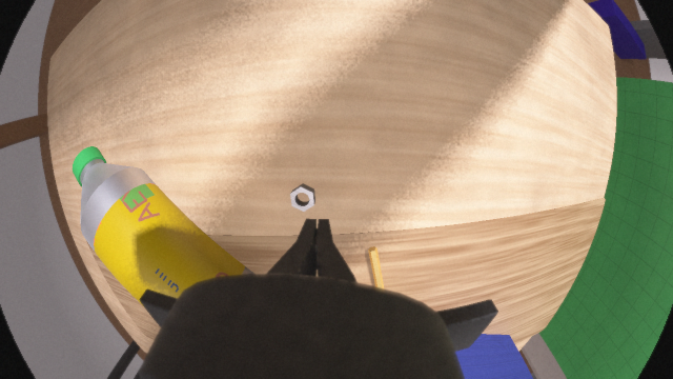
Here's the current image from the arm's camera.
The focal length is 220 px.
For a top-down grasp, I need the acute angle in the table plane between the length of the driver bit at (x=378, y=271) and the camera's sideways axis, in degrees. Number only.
76
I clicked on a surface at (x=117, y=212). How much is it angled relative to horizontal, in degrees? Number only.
56
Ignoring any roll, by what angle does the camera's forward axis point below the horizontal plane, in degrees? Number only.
71
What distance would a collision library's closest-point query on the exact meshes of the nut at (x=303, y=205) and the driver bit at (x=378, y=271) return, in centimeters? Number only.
4.5
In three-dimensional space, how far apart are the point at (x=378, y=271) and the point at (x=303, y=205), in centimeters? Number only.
6.6
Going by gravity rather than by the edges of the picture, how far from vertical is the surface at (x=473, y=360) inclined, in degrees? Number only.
0
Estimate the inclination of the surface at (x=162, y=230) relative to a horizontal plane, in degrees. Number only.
79
